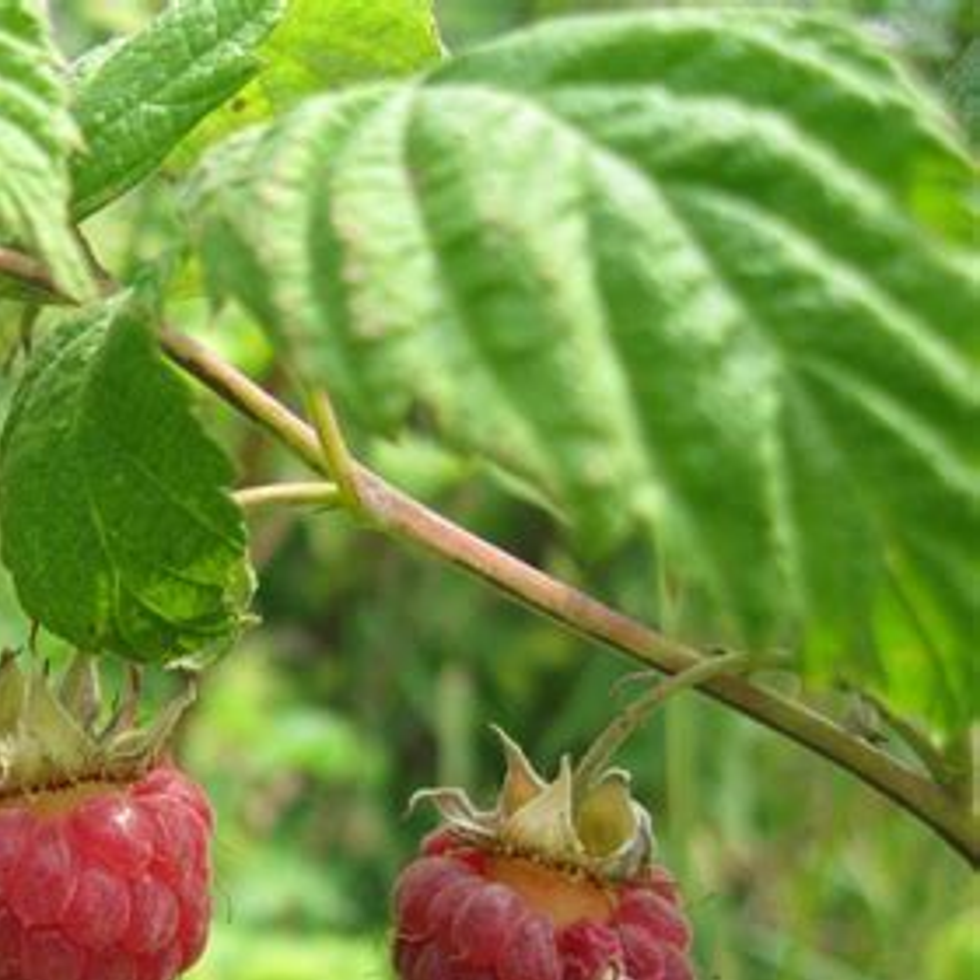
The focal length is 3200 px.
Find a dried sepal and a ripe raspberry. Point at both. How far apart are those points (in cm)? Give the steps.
Dried sepal: at (554, 817), depth ~ 19.6 cm
Ripe raspberry: at (54, 876), depth ~ 19.2 cm
Difference across the image ~ 3.1 cm
Depth difference = 19.6 - 19.2 = 0.4 cm
Straight-line distance = sqrt(difference across the image**2 + depth difference**2) = sqrt(3.1**2 + 0.4**2) = 3.1 cm
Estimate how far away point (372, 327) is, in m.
0.149
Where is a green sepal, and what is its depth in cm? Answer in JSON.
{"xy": [54, 733], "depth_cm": 19.7}
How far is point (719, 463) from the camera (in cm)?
14.4
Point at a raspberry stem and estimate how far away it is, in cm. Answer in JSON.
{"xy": [649, 708], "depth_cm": 18.2}
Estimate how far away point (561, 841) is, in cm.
19.7
